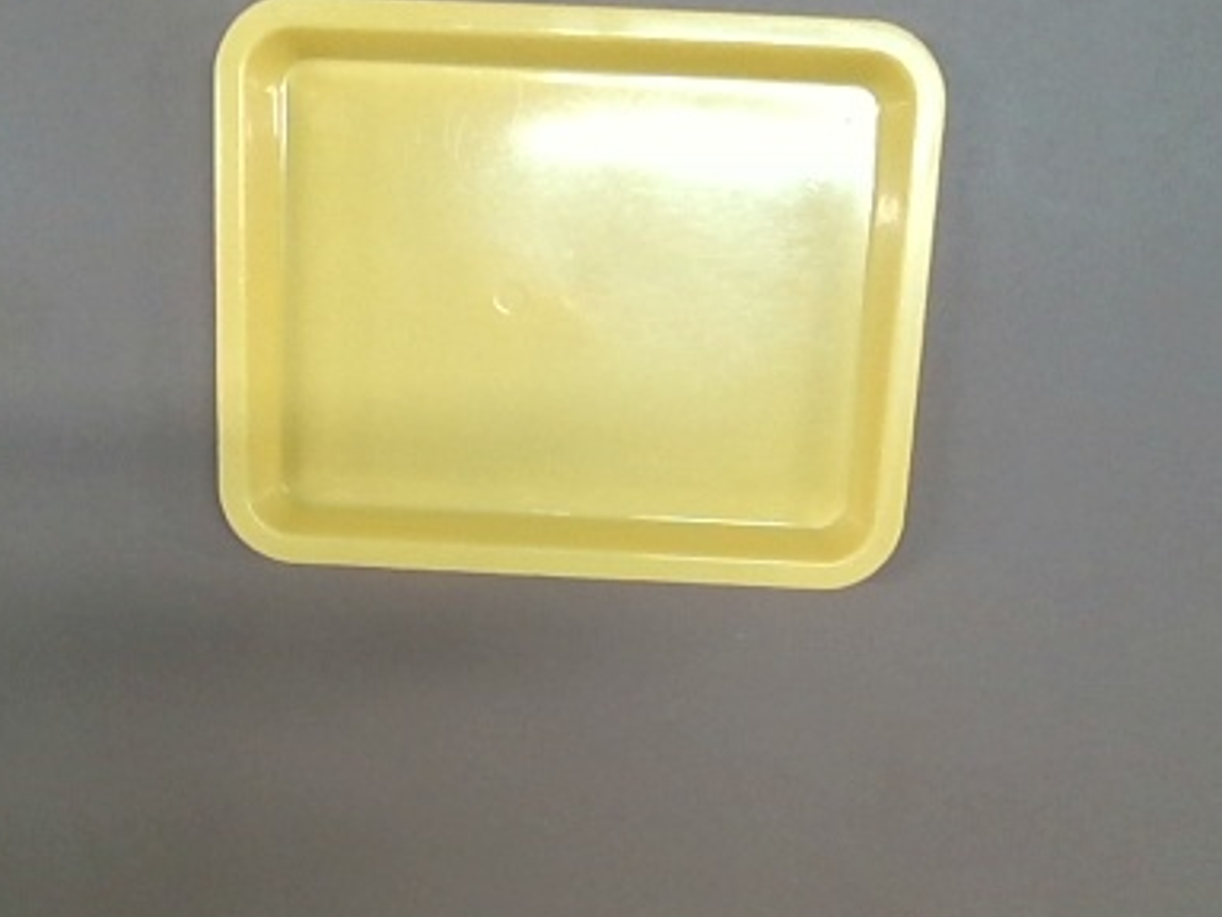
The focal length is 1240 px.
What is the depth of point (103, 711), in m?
0.655
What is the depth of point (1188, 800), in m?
0.643
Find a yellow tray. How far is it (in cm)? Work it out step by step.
Location: (574, 275)
Endpoints: (217, 275), (923, 307)
Span in pixels = √((923 − 217)² + (307 − 275)²) = 707 px
Real span ≈ 32.9 cm
Depth = focal length × real span ÷ span in pixels = 1240 × 32.9 ÷ 707 = 57.7 cm
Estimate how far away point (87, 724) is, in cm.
65.6
